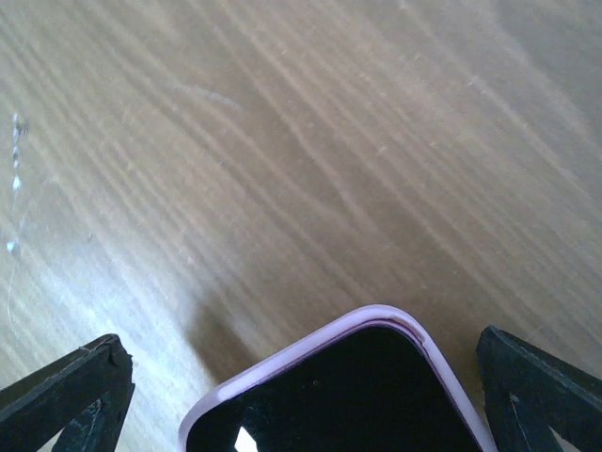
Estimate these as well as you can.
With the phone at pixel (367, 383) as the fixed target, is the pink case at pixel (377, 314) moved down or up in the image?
down

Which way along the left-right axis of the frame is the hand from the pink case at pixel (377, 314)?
left

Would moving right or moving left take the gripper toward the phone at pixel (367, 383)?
right

